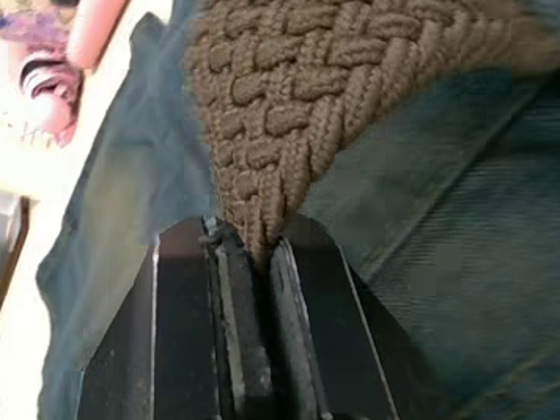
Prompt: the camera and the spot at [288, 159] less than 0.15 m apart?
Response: yep

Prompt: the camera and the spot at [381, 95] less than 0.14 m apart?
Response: yep

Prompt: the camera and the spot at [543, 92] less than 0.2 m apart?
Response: yep

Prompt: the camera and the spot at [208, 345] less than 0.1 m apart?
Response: yep

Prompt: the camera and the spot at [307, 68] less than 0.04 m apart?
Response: nope

